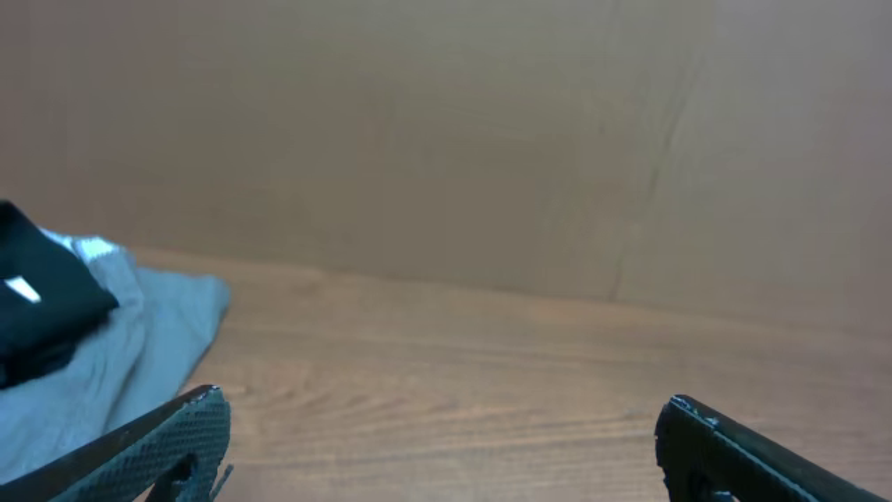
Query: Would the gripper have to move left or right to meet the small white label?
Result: Left.
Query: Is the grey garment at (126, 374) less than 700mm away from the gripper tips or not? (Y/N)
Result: Y.
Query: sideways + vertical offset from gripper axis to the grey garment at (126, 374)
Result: 227mm to the left and 145mm down.
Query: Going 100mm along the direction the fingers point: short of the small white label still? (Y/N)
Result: Y.
